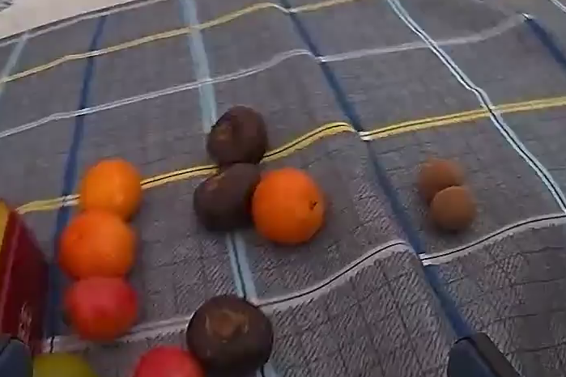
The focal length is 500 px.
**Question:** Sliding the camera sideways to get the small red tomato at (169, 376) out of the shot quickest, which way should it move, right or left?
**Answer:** right

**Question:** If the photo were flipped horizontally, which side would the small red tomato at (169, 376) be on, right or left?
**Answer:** right

